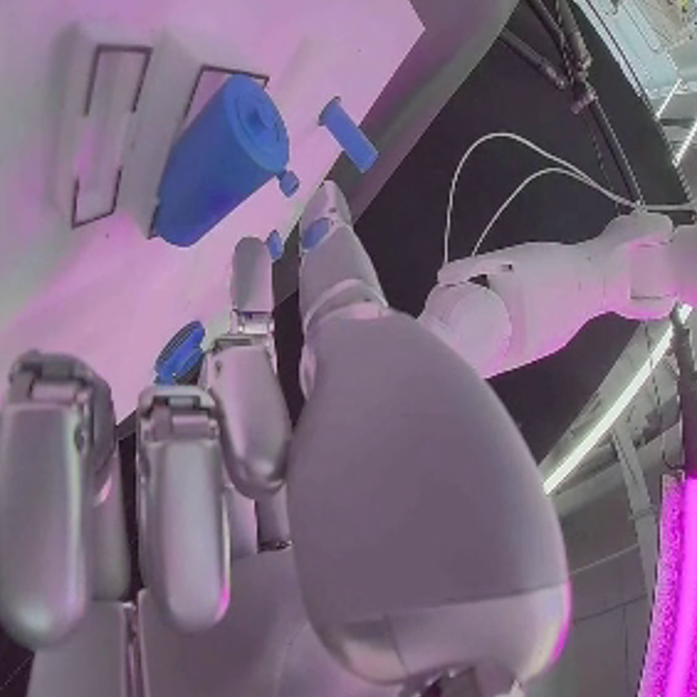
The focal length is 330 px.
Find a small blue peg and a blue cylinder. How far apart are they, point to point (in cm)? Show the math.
Small blue peg: at (349, 134), depth: about 20.2 cm
Blue cylinder: at (221, 159), depth: about 10.3 cm
Difference across the image: about 8.3 cm
Depth difference = 20.2 - 10.3 = 9.9 cm
Distance = sqrt(difference across the image^2 + depth difference^2) = sqrt(8.3^2 + 9.9^2) = 12.9 cm
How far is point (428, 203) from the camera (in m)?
0.678
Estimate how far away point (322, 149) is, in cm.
26.6
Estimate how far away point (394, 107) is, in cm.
34.7
